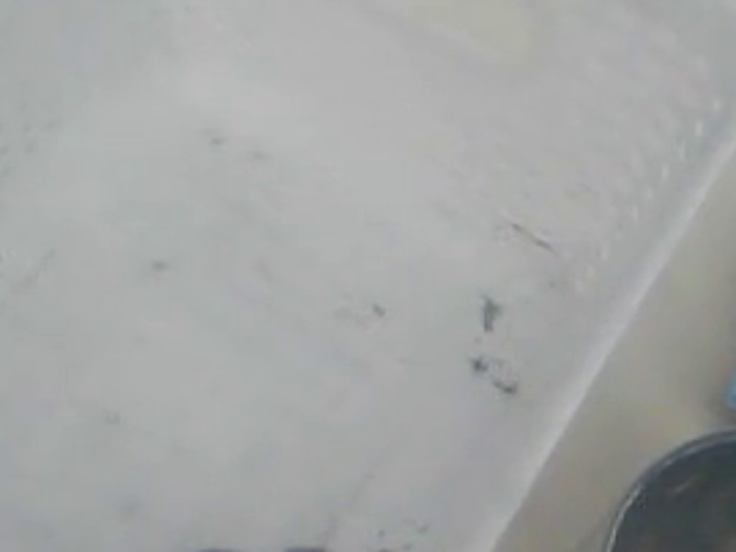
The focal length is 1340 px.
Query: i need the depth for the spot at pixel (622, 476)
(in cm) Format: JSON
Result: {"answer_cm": 32}
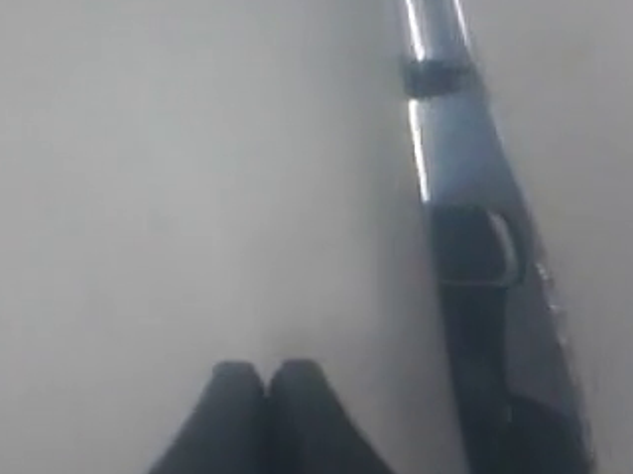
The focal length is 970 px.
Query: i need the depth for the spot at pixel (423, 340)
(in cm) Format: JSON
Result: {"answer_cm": 15}
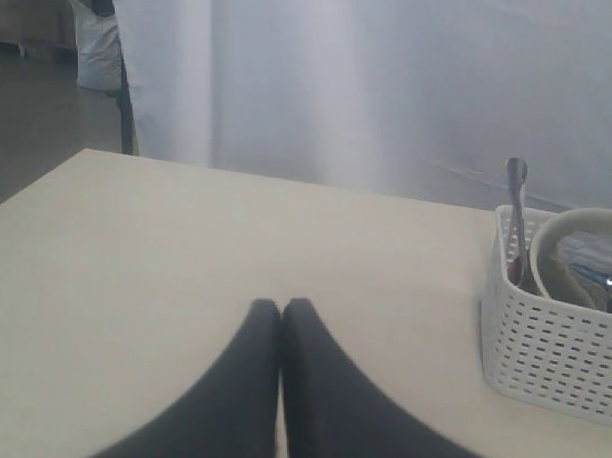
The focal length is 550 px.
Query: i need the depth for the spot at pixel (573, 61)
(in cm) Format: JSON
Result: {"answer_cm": 90}
